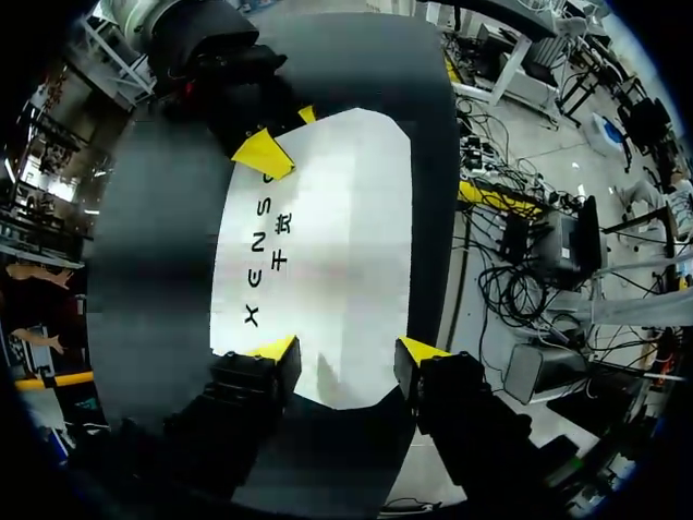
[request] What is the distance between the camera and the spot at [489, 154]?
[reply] 95.5 centimetres
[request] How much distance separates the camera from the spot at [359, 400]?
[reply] 11.7 centimetres
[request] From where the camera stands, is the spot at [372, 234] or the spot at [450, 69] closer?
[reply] The spot at [372, 234]
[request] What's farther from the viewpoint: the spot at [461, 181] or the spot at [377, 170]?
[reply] The spot at [461, 181]
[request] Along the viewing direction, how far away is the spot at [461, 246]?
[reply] 90.1 centimetres
